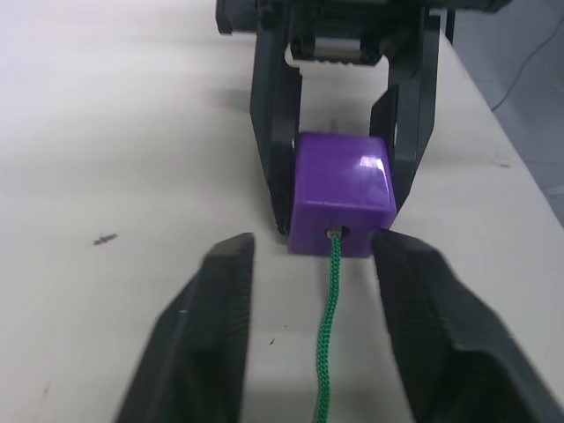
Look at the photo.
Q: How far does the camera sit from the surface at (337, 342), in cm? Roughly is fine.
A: 9 cm.
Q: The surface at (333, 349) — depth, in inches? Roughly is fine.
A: 4 in.
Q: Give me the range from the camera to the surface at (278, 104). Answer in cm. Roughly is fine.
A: 11 cm.
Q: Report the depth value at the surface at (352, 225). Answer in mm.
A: 101 mm.
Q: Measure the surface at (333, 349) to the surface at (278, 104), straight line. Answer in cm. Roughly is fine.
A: 7 cm.
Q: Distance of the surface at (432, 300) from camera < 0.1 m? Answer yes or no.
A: Yes.
